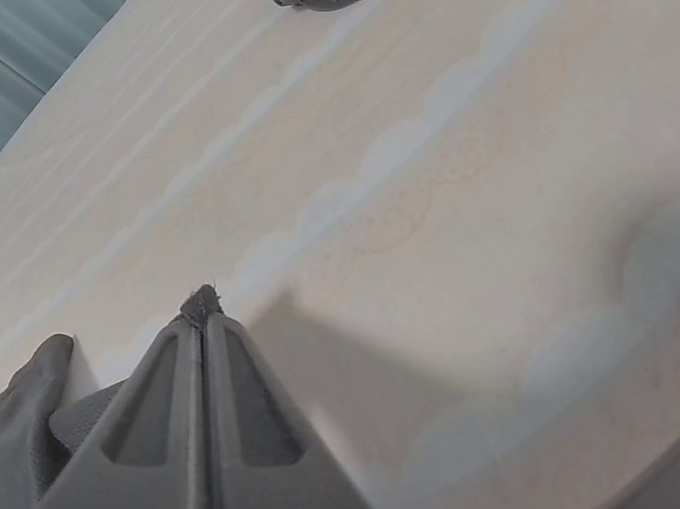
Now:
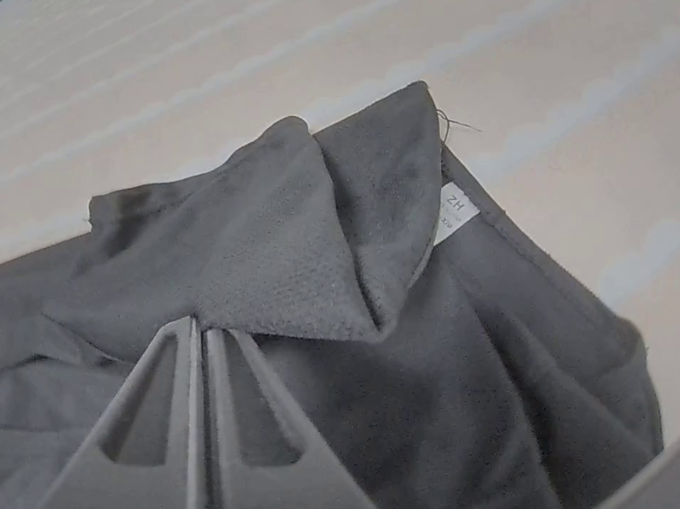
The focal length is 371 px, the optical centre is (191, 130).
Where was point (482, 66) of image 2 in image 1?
[394, 229]
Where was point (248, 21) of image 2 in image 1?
[130, 167]
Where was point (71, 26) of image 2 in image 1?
[31, 175]
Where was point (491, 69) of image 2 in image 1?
[410, 237]
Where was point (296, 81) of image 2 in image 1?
[142, 278]
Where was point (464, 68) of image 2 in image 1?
[359, 242]
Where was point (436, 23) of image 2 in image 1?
[325, 136]
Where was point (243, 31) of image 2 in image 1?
[123, 186]
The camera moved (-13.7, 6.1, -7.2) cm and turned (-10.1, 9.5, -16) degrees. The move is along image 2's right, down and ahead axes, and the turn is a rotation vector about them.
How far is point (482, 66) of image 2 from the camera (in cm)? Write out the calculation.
Match in image 1: (394, 229)
Lens distortion: too large to triangulate
Depth by eye ~ 18.1 cm
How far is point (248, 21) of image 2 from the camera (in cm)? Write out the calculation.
Match in image 1: (130, 167)
Lens distortion: small
With the camera's turn undone = (130, 167) rotated by (10.1, -9.5, 16) degrees = (66, 74)
Parallax in x = 66 - 248 = -182 px
Pixels from centre = 66 - 191 = -125 px
Depth = (focal length * move right - pixels from centre * move ahead) / parallax = (371 * (-13.7) - (-125) * (-7.2)) / (-182) = (-5082.7 - 900) / (-182) = -5982.7 / (-182) = 32.9 cm
